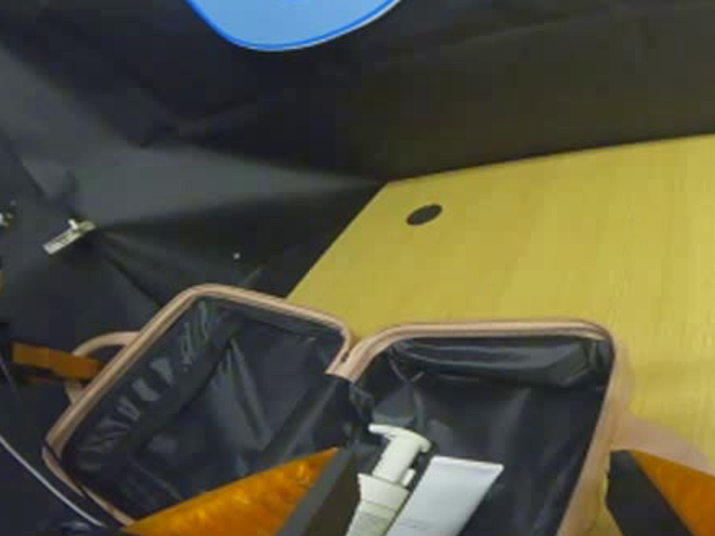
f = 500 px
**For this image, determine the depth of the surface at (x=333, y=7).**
About 19.9 inches.

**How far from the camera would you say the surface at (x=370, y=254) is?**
About 26.9 inches.

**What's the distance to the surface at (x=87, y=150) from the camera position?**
About 25.3 inches.

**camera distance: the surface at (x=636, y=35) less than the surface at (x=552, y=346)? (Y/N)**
N.

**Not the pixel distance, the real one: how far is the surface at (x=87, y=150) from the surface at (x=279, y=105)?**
About 12.5 inches.

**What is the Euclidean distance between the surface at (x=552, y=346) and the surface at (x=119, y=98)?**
About 26.2 inches.

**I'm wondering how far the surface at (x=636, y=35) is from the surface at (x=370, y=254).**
About 18.5 inches.

